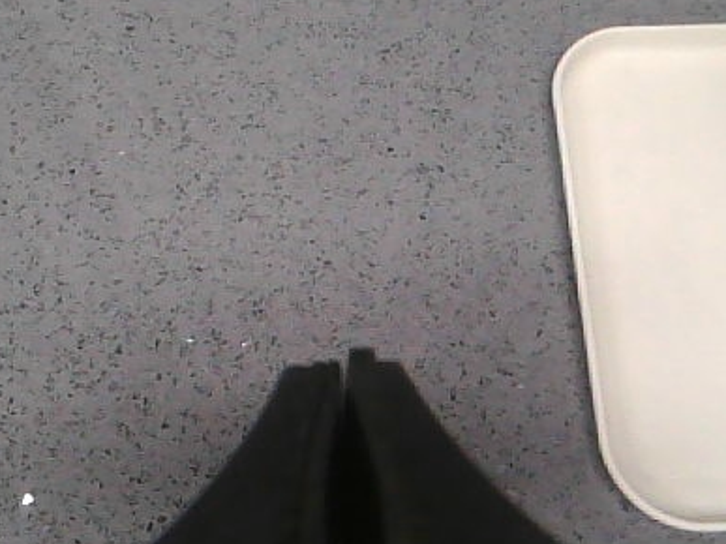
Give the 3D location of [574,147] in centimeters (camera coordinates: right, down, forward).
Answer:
(9.6, -5.7, 41.6)

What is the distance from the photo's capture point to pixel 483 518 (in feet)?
0.270

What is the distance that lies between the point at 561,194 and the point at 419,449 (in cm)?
33.0

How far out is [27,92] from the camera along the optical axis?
0.423 metres

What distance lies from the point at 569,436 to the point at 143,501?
0.556 ft

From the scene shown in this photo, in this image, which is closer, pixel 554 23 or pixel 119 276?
pixel 119 276

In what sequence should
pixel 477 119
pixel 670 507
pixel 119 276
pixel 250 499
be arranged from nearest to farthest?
pixel 250 499
pixel 670 507
pixel 119 276
pixel 477 119

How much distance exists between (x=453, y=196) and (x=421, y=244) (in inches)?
1.09

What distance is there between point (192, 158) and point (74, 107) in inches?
2.45

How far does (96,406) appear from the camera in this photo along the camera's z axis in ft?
1.230

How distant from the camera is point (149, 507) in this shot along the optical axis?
363 millimetres

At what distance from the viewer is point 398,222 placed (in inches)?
15.95

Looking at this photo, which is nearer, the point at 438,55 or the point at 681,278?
the point at 681,278

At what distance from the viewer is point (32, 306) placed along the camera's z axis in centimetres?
38.8

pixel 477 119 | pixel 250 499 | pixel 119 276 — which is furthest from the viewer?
pixel 477 119

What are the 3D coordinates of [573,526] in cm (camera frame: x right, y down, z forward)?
(8.0, 9.7, 36.4)

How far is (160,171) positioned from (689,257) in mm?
235

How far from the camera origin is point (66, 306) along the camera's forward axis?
1.276 ft

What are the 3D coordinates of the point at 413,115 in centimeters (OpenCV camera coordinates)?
(2.4, -7.3, 42.3)

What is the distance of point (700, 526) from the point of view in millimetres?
351

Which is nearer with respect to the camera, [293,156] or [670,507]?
[670,507]

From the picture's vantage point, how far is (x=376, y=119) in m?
0.422

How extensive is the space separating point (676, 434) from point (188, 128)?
246mm
